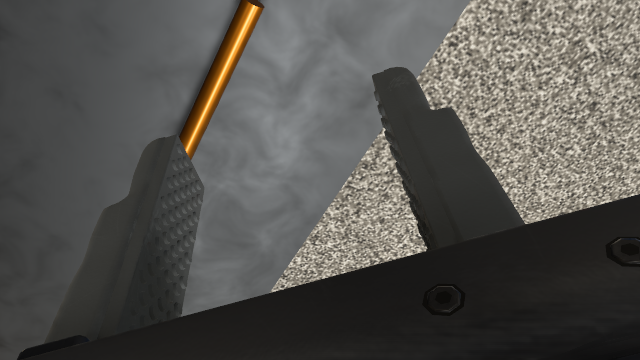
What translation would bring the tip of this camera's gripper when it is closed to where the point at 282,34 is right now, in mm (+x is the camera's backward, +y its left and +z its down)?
(-328, 23, -116)

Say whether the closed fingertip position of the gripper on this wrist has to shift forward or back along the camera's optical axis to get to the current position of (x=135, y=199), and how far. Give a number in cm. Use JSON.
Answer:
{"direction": "back", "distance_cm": 2.9}

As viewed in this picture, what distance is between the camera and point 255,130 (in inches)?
21.21

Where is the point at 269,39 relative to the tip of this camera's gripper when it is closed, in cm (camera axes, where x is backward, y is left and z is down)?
(-33.0, 3.5, -11.2)

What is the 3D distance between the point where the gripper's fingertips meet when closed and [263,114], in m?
0.380

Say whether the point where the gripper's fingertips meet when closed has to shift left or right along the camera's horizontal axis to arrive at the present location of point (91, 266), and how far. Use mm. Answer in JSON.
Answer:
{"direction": "left", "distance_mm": 36}

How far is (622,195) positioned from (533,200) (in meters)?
0.304

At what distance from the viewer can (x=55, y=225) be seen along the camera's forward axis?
0.586 meters

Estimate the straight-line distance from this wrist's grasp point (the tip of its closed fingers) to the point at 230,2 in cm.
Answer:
34.3

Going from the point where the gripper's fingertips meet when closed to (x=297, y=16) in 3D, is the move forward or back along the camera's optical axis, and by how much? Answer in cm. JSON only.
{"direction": "forward", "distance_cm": 32.0}

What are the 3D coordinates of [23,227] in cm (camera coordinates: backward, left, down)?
(-58.4, 31.8, 5.1)

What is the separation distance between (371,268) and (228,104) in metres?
0.468

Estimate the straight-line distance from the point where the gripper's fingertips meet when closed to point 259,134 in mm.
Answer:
391

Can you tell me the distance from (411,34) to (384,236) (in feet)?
4.475

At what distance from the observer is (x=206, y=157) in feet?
1.812

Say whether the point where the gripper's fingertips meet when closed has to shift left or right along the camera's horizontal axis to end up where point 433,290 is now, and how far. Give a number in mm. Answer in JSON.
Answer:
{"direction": "right", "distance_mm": 23}

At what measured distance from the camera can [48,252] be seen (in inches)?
23.92

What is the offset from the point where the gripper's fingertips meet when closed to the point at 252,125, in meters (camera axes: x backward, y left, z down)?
(-0.380, 0.056, -0.040)

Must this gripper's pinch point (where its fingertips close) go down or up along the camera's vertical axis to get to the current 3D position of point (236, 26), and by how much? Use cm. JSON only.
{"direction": "up", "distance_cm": 11.6}

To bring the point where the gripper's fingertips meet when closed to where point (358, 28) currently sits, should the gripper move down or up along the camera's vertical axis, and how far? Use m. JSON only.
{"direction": "up", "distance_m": 0.122}
